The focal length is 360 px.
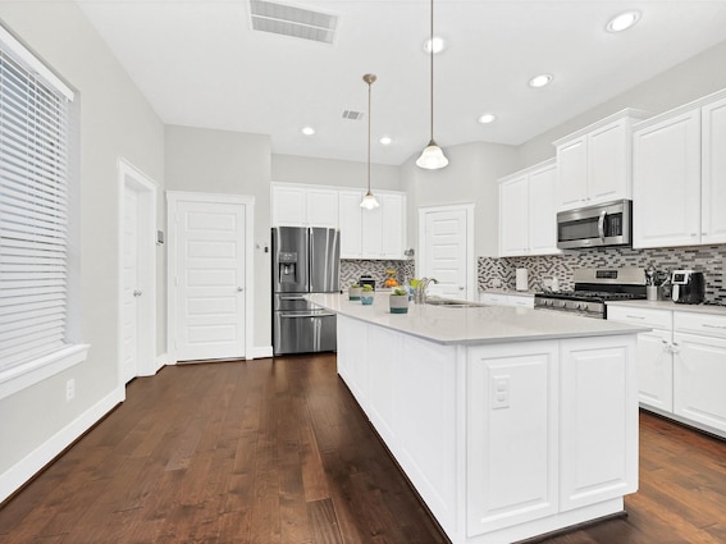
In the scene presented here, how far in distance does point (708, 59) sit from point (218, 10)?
381 cm

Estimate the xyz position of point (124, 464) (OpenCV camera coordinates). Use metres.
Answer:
(-1.42, 1.14, 2.17)

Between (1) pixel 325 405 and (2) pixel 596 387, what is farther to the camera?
(1) pixel 325 405

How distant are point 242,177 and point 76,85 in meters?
2.28

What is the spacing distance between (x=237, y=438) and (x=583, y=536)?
204 centimetres

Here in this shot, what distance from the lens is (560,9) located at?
245 centimetres

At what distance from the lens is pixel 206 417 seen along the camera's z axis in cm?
284

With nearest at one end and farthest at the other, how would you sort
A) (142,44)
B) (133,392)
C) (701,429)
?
(701,429), (142,44), (133,392)

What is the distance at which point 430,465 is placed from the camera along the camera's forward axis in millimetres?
1615

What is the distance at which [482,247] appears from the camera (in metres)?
4.97

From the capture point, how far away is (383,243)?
18.8ft

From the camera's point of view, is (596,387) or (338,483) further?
(338,483)

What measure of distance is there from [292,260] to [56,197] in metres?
2.80

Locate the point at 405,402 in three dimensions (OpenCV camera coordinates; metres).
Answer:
(0.23, 0.70, 1.93)

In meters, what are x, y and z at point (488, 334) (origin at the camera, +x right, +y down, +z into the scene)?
(0.50, 0.25, 1.41)

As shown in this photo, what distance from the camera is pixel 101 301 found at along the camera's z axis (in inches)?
111

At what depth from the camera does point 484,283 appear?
5005 mm

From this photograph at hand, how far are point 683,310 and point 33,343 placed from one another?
4196mm

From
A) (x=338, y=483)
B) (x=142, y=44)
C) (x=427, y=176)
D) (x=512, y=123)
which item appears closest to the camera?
(x=338, y=483)

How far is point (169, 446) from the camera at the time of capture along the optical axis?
93.8 inches

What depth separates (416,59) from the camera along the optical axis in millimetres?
3060

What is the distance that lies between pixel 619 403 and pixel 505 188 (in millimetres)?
3829

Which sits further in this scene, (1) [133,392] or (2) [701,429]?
(1) [133,392]
